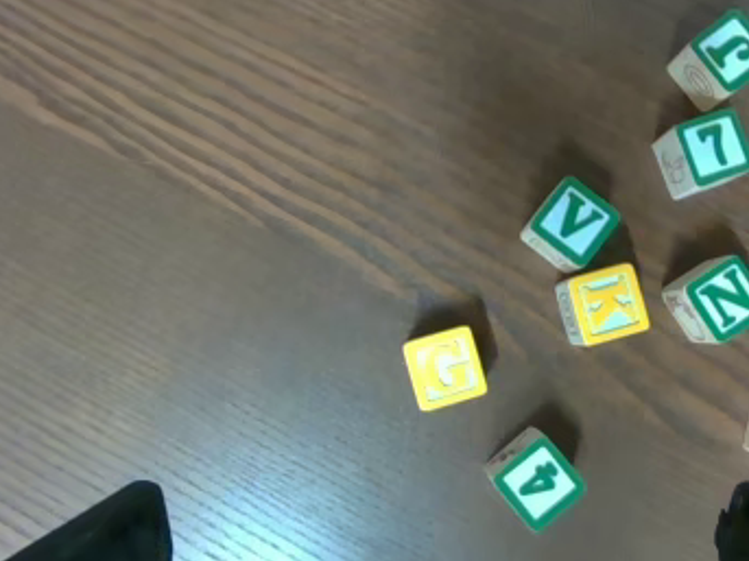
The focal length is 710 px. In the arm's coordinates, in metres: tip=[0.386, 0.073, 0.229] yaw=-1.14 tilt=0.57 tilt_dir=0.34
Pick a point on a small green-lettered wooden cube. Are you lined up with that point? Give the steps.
Small green-lettered wooden cube: pixel (533, 476)
Going straight down, the gripper lands at: (406, 403)
Gap right in the image ≈ 0.054 m
Gap up in the image ≈ -0.029 m
Image right, in the arm's axes = (cos(yaw), sin(yaw)) = (cos(-1.14), sin(-1.14)) = (0.418, -0.909)
Image up, in the arm's axes = (-sin(yaw), cos(yaw)) = (0.909, 0.418)
Move = gap right · image right + gap up · image up = 0.054 · (0.418, -0.909) + (-0.029) · (0.909, 0.418) = (-0.004, -0.061) m
Goal = tip + move = (0.386, 0.073) + (-0.004, -0.061) = (0.382, 0.012) m
Distance to move = √((-0.004)² + (-0.061)²) = 0.061 m
Lined up (within 0.02 m)? 0.061 ≥ 0.02, so no
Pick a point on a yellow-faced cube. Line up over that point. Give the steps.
Yellow-faced cube: pixel (442, 363)
Going straight down, the gripper lands at: (406, 403)
Gap right in the image ≈ 0.014 m
Gap up in the image ≈ 0.019 m
Image right, in the arm's axes = (cos(yaw), sin(yaw)) = (cos(-1.14), sin(-1.14)) = (0.418, -0.909)
Image up, in the arm's axes = (-sin(yaw), cos(yaw)) = (0.909, 0.418)
Move = gap right · image right + gap up · image up = 0.014 · (0.418, -0.909) + 0.019 · (0.909, 0.418) = (0.023, -0.005) m
Goal = tip + move = (0.386, 0.073) + (0.023, -0.005) = (0.409, 0.068) m
Distance to move = √(0.023² + (-0.005)²) = 0.024 m
Lined up before moving (within 0.02 m)? 0.024 ≥ 0.02, so no
